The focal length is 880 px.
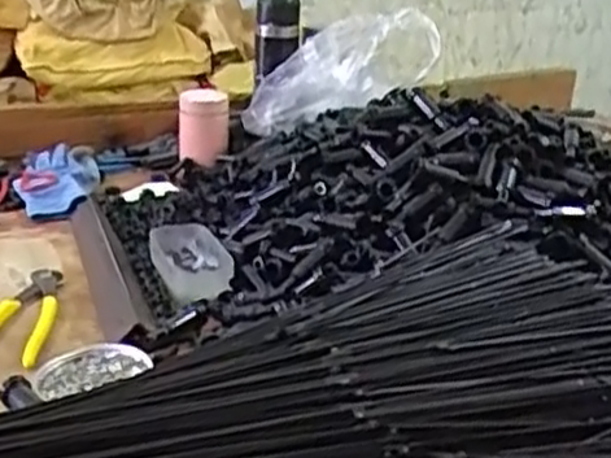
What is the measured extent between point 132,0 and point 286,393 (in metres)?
1.776

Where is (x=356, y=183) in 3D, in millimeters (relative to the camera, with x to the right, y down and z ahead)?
(52, -47, 899)

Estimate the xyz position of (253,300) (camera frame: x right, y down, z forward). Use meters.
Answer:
(-0.047, 0.064, 0.797)

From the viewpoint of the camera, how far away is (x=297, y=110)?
1131 millimetres

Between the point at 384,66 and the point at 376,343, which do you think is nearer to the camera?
the point at 376,343

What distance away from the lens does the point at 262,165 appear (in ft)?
3.267

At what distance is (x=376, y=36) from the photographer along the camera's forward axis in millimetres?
1063

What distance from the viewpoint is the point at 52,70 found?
2.091 meters

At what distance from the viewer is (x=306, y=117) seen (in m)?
1.124

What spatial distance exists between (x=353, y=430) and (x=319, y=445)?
0.022 m

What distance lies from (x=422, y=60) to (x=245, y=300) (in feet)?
1.388

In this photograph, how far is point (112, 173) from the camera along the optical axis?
1157 millimetres

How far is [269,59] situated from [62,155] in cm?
29.3

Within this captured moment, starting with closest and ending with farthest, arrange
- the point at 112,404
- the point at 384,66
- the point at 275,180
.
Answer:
the point at 112,404
the point at 275,180
the point at 384,66

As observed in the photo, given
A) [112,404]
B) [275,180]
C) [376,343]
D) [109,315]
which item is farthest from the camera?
[275,180]

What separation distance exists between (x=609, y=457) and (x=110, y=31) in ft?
6.004

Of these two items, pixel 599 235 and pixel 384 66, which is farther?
pixel 384 66

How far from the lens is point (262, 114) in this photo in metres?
1.146

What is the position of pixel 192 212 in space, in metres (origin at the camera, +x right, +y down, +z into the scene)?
(-0.130, -0.020, 1.025)

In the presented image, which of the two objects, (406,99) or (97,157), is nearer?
(406,99)

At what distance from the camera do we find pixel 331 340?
22.60 inches

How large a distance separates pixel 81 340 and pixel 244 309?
14.9 centimetres

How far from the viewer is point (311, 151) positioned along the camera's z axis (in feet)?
3.232
